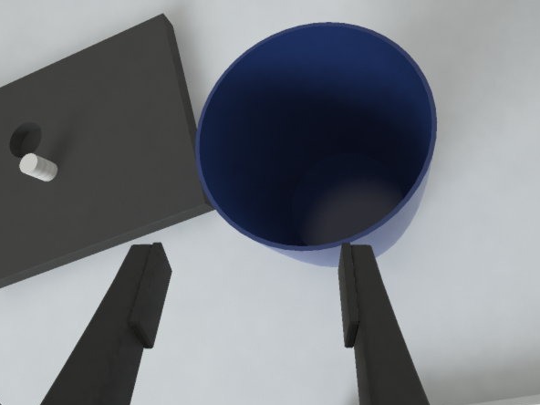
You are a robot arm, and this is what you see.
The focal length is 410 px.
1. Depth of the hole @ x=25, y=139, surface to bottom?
0.01 meters
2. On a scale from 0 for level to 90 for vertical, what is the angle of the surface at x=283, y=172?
81 deg
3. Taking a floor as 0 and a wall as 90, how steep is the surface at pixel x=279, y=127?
86 deg
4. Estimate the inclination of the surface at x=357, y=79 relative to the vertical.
2 deg
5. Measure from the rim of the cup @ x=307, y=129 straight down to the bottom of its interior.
0.10 meters
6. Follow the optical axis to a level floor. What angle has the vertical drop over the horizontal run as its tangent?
66 deg
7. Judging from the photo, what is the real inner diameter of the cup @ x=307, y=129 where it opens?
0.08 meters
